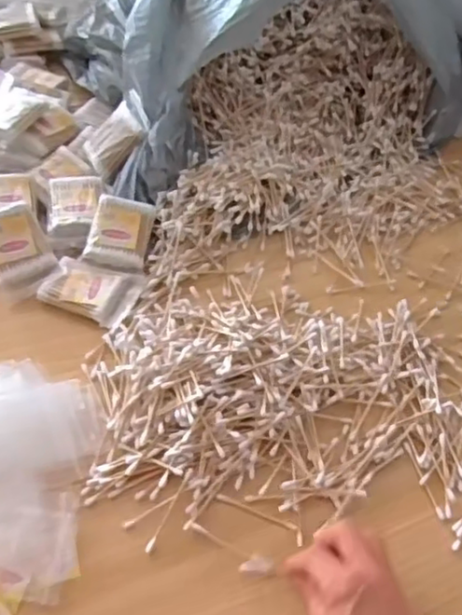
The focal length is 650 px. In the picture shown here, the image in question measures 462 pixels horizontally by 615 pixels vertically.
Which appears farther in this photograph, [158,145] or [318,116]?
[318,116]

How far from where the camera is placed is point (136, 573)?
482 millimetres

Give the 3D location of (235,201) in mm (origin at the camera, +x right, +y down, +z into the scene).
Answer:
(5, -107, 660)

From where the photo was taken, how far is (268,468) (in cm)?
52.1

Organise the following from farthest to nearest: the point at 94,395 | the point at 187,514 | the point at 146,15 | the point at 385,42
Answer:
the point at 385,42, the point at 146,15, the point at 94,395, the point at 187,514

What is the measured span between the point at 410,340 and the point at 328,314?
81 mm

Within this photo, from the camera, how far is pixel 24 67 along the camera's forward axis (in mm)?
805

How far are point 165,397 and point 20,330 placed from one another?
0.181 metres

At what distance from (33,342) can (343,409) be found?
29.9 centimetres

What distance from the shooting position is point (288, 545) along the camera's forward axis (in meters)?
0.492

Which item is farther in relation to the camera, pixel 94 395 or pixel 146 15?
pixel 146 15

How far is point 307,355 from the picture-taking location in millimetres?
563

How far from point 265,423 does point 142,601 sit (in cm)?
15.9

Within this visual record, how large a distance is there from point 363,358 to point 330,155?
25.8cm

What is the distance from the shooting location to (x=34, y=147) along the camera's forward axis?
0.710m

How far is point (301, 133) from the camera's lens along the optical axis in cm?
73.3

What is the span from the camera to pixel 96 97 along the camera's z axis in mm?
765

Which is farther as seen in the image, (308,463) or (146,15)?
(146,15)

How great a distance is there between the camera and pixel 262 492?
51.0cm

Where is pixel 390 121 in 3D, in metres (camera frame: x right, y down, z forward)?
(0.187, -0.218, 0.752)

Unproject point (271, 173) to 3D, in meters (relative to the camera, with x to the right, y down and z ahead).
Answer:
(0.042, -0.140, 0.677)

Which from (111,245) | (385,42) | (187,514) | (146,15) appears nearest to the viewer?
(187,514)

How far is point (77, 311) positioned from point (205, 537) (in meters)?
0.240
